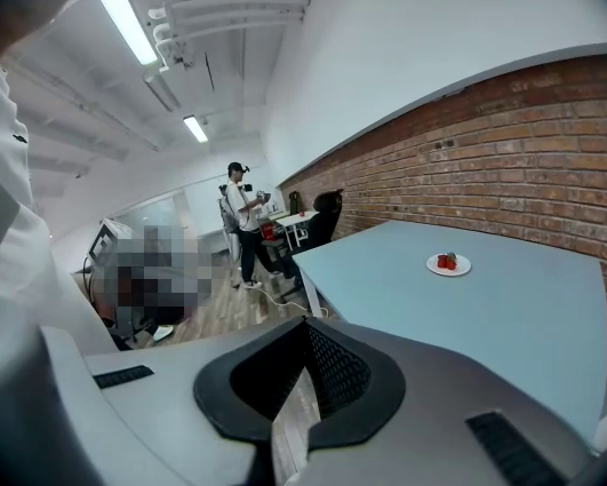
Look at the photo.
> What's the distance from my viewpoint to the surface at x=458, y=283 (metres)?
0.416 metres
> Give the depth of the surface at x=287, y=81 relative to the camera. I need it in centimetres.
164.4 centimetres
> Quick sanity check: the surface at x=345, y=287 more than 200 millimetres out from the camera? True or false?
true
